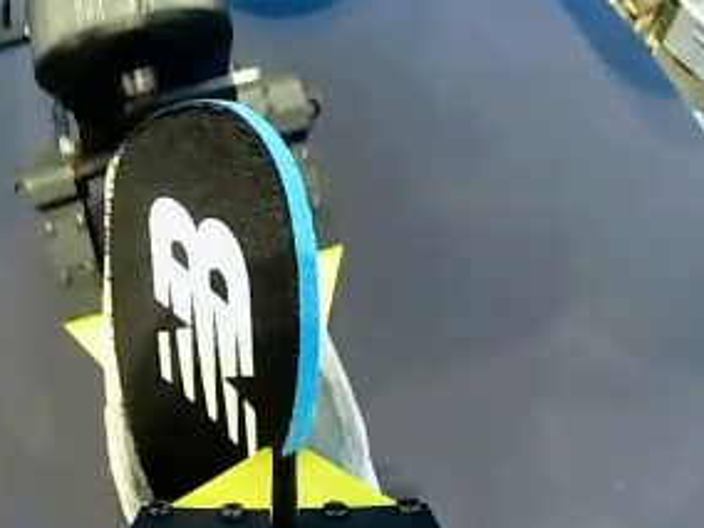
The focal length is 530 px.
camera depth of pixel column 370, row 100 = 312 mm
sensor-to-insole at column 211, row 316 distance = 121 mm
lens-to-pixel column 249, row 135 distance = 111 mm
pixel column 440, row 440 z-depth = 243 mm
